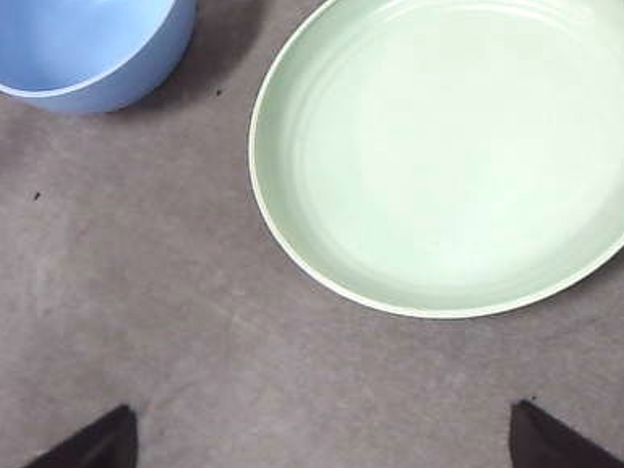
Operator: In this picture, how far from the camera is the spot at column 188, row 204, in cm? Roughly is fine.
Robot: Roughly 40 cm from the viewpoint.
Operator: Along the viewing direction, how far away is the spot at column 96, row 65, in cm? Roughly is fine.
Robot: The spot at column 96, row 65 sits about 45 cm away.
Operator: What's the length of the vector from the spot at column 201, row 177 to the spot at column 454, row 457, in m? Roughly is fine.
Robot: I'd say 0.20 m.
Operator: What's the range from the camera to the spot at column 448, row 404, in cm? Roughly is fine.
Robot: Roughly 32 cm.
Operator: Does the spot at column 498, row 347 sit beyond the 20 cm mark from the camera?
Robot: yes
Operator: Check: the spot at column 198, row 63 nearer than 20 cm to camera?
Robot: no
